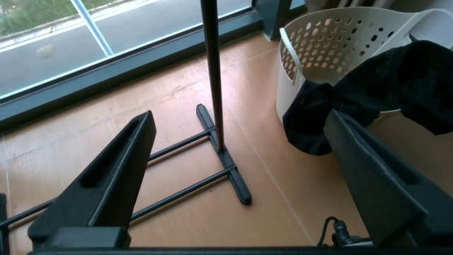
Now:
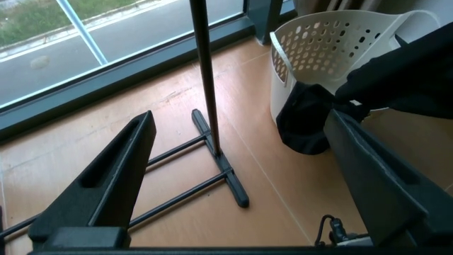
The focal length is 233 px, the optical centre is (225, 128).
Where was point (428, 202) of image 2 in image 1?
on the gripper
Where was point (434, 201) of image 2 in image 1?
on the gripper
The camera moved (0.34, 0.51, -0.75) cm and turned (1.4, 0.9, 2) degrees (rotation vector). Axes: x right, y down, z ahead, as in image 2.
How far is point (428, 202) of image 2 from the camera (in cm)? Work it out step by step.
Match in image 1: it moves with the camera, so can't triangulate
Depth ≈ 9.1 cm
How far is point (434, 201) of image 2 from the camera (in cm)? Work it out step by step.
Match in image 1: it moves with the camera, so can't triangulate
Depth ≈ 9.1 cm
